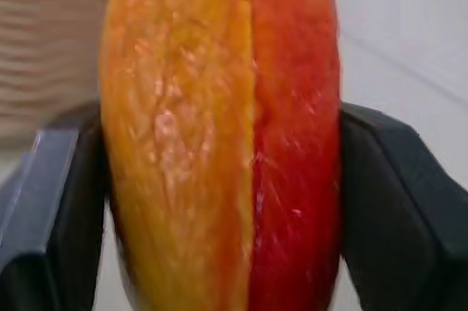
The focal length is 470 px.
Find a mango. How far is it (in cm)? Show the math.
Position in the image: (218, 54)
Endpoints: (102, 117), (338, 117)
Size in the image = 338 - 102 = 236 px
Physical size ≈ 3.8 cm
Depth = focal length * physical size / size in the image = 470 * 3.8 / 236 = 7.6 cm
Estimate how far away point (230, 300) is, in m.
0.06
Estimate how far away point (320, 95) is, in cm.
7.3
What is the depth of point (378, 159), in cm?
6.7
